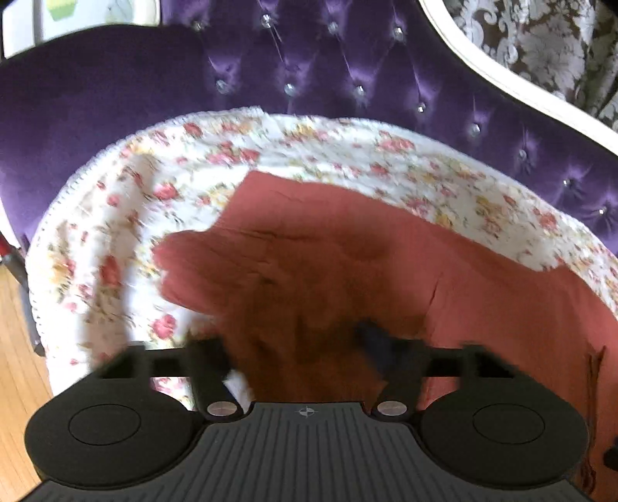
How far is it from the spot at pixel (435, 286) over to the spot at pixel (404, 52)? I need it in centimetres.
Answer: 38.2
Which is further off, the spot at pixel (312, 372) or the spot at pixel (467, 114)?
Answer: spot at pixel (467, 114)
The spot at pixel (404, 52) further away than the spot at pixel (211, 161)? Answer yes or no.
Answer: yes
